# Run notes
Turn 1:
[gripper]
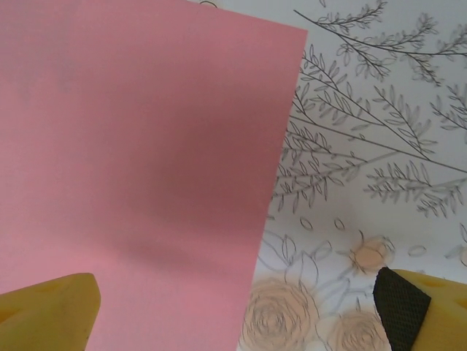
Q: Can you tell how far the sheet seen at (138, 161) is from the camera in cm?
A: 13.0
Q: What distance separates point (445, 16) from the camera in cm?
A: 13.5
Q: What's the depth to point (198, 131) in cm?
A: 13.1
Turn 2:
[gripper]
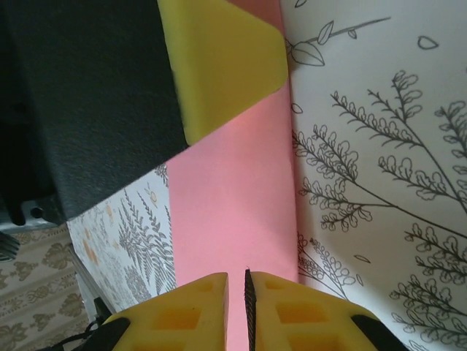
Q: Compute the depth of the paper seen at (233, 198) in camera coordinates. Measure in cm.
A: 11.9
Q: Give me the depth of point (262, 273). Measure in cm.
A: 8.7
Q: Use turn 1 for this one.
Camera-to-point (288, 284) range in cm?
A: 13.2
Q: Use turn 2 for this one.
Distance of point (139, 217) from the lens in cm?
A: 23.0
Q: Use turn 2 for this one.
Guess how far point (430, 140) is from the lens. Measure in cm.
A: 6.6
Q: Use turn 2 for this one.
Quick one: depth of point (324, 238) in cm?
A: 9.6
